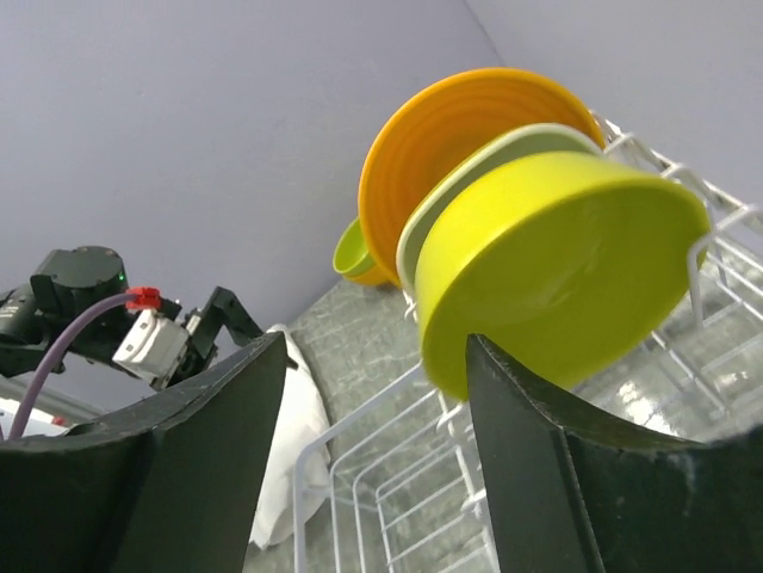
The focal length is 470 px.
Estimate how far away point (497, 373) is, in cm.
10.6
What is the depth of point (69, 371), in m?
0.88
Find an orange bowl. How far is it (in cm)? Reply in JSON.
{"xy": [465, 110], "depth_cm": 22.1}
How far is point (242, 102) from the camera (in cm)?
69.2
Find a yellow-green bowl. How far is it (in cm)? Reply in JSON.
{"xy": [554, 257], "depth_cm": 20.7}
